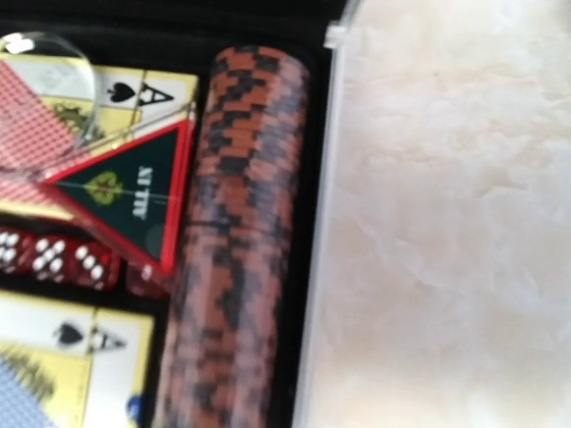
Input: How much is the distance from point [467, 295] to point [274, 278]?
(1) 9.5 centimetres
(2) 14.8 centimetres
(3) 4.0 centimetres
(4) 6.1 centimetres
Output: (1) 9.5 centimetres
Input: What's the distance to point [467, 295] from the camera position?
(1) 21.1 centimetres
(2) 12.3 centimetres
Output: (1) 21.1 centimetres
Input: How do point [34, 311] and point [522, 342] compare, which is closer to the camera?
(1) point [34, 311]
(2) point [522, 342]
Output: (1) point [34, 311]
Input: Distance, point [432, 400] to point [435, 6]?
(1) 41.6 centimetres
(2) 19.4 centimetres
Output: (2) 19.4 centimetres
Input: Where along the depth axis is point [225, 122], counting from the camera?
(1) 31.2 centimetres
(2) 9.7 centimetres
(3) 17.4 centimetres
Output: (3) 17.4 centimetres
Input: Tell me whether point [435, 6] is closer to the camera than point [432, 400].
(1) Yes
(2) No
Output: (2) No
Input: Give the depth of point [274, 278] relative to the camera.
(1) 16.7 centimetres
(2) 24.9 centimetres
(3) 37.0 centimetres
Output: (1) 16.7 centimetres
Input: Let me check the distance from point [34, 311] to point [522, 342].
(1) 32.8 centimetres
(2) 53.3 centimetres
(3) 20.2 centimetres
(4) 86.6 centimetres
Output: (3) 20.2 centimetres
